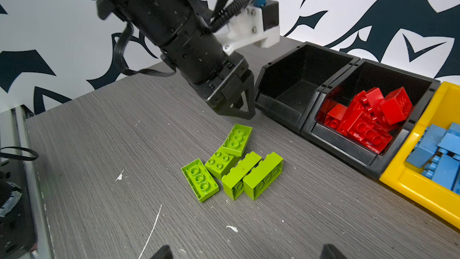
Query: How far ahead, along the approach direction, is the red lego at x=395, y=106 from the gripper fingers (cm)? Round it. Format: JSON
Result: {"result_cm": 18}
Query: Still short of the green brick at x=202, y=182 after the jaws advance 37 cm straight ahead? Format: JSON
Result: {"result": false}
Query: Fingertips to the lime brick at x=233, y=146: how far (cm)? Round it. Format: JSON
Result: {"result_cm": 20}
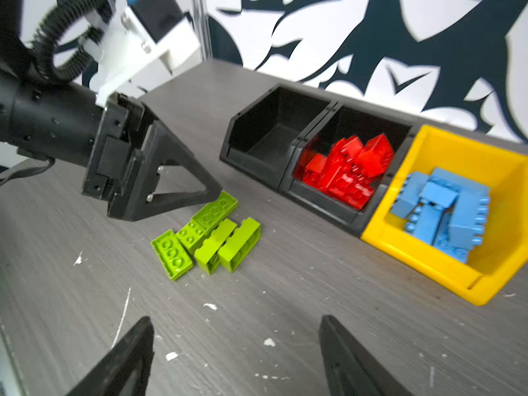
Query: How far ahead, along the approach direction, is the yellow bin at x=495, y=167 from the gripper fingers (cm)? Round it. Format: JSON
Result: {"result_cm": 21}
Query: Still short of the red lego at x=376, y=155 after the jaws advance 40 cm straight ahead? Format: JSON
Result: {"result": false}
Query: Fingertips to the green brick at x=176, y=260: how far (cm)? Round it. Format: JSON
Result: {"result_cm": 22}
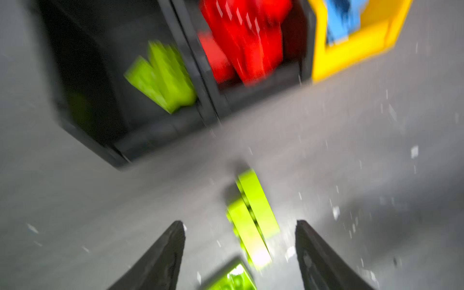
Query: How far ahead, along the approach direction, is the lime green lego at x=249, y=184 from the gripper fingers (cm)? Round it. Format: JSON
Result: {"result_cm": 8}
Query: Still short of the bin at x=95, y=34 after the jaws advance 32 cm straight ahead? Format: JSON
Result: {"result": false}
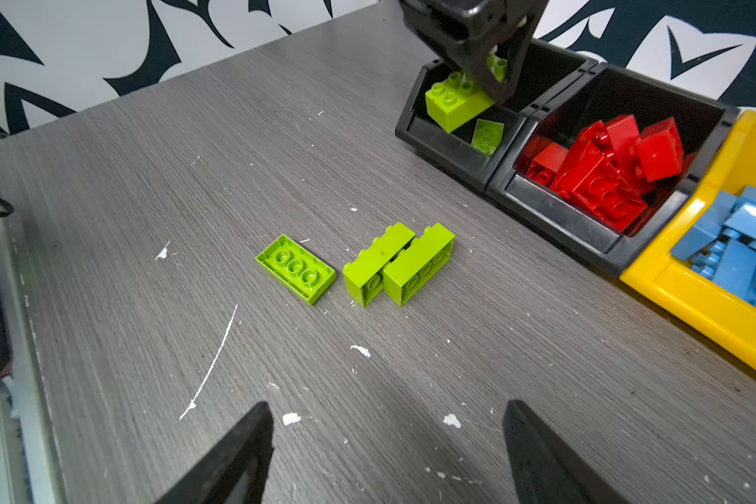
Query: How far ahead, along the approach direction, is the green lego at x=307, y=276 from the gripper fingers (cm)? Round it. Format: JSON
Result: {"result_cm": 15}
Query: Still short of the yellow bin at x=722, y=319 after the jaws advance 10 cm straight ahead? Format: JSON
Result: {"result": false}
